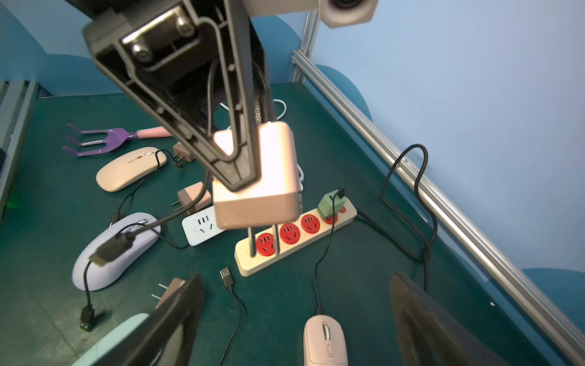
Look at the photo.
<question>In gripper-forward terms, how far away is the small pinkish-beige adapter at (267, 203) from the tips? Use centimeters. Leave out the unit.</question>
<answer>2.2</answer>
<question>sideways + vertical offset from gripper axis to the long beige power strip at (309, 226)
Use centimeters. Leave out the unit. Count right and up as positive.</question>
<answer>(2.5, -16.8)</answer>
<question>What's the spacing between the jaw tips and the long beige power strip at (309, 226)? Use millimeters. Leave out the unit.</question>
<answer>293</answer>
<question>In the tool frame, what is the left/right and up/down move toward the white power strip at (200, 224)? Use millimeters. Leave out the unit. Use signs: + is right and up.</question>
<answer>(-161, -136)</answer>
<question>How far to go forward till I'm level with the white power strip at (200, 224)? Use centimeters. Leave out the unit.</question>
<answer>20.7</answer>
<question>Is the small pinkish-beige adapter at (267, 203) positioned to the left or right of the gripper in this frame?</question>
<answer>left</answer>
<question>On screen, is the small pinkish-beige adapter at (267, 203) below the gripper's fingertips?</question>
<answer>no</answer>
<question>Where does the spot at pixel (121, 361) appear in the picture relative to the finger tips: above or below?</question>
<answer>below</answer>
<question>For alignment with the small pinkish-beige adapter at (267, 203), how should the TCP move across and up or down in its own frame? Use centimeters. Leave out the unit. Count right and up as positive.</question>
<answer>(-1.8, 3.0)</answer>
